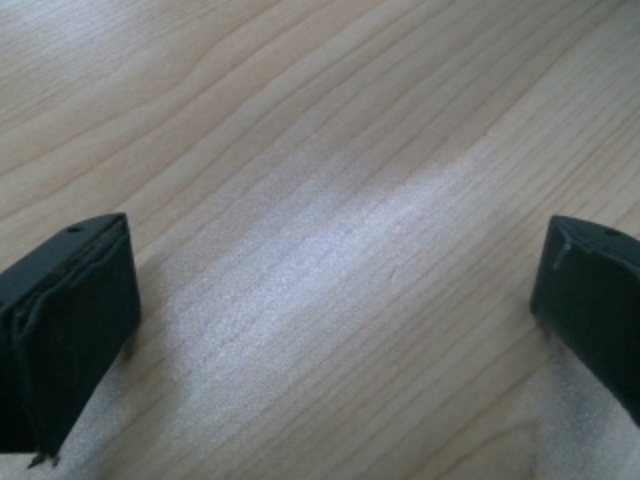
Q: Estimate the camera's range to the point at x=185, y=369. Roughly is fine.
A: 92 millimetres.
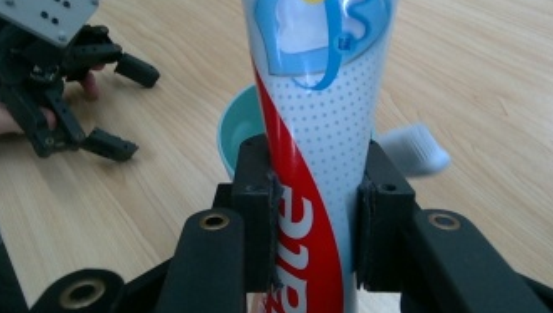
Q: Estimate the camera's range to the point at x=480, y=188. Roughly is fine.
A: 280 millimetres.
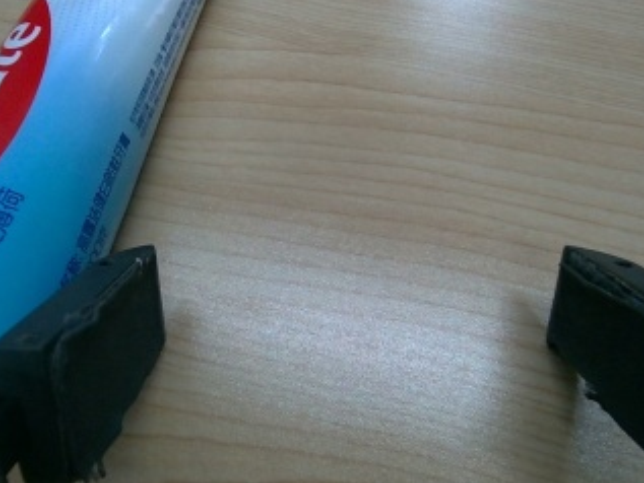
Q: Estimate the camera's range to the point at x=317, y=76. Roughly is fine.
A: 140 millimetres.
